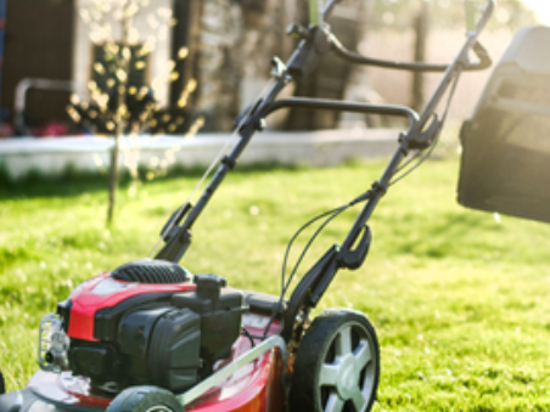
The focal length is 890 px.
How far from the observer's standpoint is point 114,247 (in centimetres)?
486

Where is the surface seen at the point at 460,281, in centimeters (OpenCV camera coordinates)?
(94, 38, 447)

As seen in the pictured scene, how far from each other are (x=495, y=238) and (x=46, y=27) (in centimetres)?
761

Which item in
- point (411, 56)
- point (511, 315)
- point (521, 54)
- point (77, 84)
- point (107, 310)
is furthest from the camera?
point (411, 56)

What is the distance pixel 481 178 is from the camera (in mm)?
3047

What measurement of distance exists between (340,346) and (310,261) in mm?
2566

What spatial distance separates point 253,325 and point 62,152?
5.47 m

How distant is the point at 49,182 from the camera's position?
7.41 m

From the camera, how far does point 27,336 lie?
3.12 meters

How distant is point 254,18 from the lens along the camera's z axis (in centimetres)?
1252

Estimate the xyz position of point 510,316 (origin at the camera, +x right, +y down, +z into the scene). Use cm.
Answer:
(100, 47, 372)

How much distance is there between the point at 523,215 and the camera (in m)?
2.91

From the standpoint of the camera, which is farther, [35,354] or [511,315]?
[511,315]

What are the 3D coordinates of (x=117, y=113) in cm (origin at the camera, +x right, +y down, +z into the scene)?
(-93, -54, 532)

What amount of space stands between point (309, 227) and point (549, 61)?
10.2 feet

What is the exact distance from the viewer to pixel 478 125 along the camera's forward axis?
2951mm

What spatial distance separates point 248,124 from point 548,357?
1.34 metres

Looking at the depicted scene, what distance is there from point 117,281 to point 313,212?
14.6 ft

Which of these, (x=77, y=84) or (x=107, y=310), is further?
(x=77, y=84)

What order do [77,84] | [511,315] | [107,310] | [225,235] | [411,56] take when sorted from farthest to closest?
1. [411,56]
2. [77,84]
3. [225,235]
4. [511,315]
5. [107,310]

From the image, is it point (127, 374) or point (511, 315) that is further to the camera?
point (511, 315)

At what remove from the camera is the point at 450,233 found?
236 inches

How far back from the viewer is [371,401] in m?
2.47
